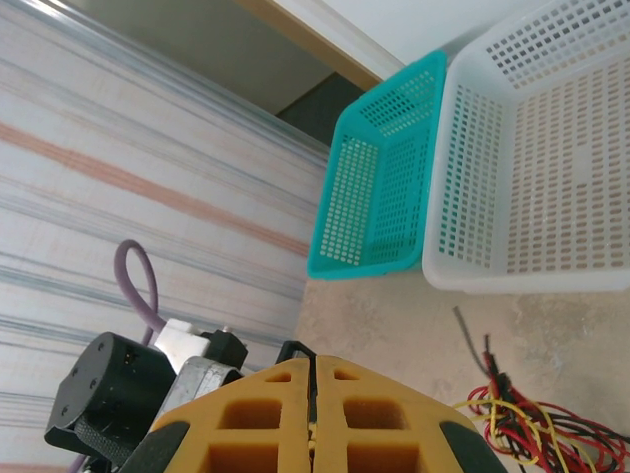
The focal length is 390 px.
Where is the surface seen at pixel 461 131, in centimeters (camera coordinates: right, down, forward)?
(19.8, -14.2, 53.1)

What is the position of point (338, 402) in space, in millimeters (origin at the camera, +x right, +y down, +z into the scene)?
(4, 30, 71)

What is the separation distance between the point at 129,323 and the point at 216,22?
8.900 feet

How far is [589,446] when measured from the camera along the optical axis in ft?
1.160

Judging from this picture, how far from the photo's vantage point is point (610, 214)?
41.3cm

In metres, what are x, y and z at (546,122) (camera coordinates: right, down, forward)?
(0.303, -0.149, 0.512)

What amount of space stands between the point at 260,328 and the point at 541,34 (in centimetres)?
73.2

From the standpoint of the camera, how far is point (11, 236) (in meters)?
0.654

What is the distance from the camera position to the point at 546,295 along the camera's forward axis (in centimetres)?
44.6

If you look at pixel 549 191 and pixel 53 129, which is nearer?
pixel 549 191

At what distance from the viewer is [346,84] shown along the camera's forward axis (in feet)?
9.556

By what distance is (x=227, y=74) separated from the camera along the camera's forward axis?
3.314m

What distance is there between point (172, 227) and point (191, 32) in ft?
8.881

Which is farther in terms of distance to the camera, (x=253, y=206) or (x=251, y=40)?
(x=251, y=40)

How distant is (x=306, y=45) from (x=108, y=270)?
0.572 meters

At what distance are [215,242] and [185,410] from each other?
0.806 metres

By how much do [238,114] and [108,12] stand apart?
280.4cm

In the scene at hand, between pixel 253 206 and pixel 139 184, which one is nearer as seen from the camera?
pixel 139 184

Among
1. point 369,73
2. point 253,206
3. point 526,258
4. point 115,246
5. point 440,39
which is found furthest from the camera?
point 253,206

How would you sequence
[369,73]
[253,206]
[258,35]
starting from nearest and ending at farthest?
[369,73], [253,206], [258,35]

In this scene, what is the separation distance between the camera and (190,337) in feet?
0.607

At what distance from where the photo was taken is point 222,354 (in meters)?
0.174

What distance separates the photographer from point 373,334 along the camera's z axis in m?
0.654
